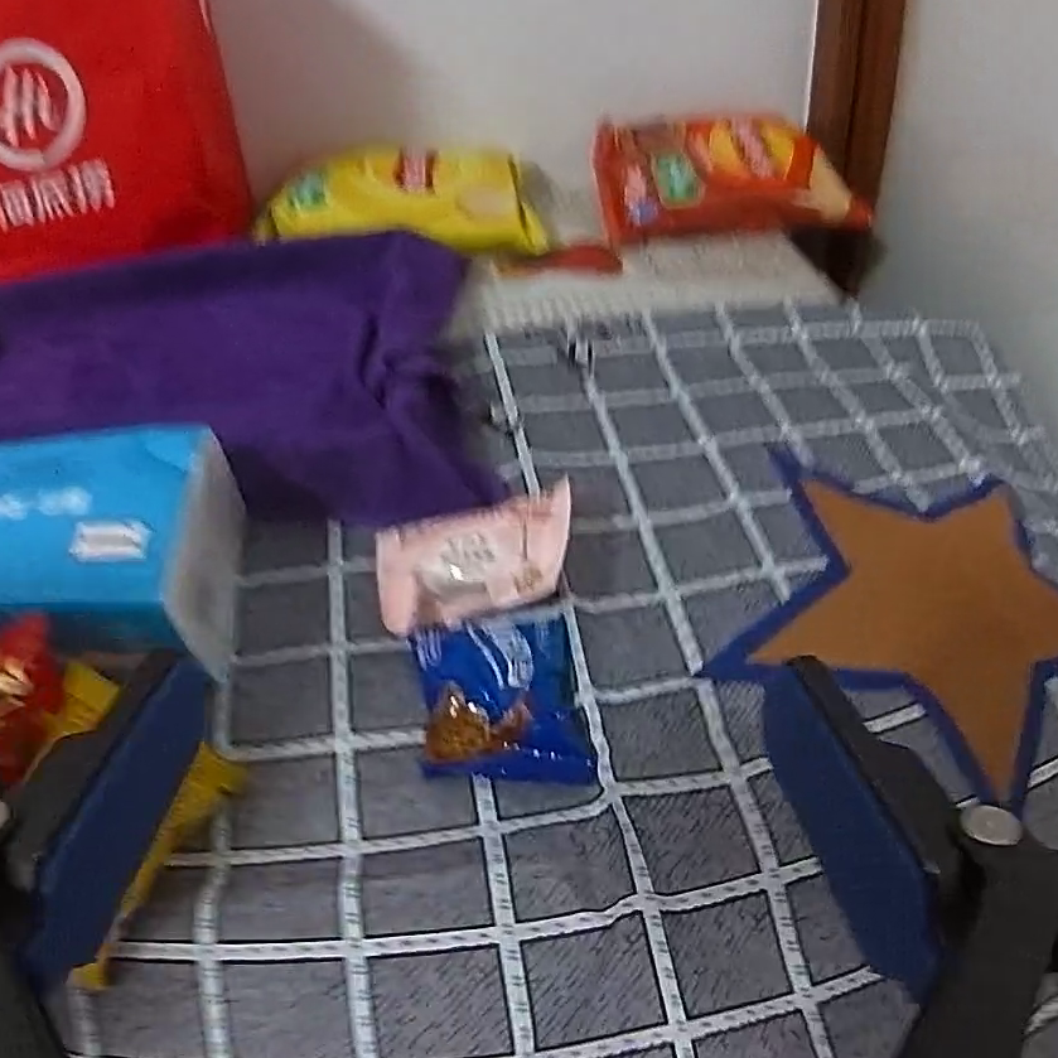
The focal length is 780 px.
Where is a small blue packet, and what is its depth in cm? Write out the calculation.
Position in the image: (499, 703)
Endpoints: (427, 716), (577, 699)
Size in the image = sqrt((577 - 427)^2 + (716 - 699)^2) = 151 px
Physical size ≈ 4.9 cm
Depth = focal length * physical size / size in the image = 780 * 4.9 / 151 = 25.3 cm
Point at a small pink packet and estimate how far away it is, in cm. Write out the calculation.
Position in the image: (474, 564)
Endpoints: (377, 590), (569, 536)
Size in the image = sqrt((569 - 377)^2 + (590 - 536)^2) = 199 px
Physical size ≈ 7.2 cm
Depth = focal length * physical size / size in the image = 780 * 7.2 / 199 = 28.2 cm
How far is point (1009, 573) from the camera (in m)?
0.266
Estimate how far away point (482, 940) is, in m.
0.185
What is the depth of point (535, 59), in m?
0.526
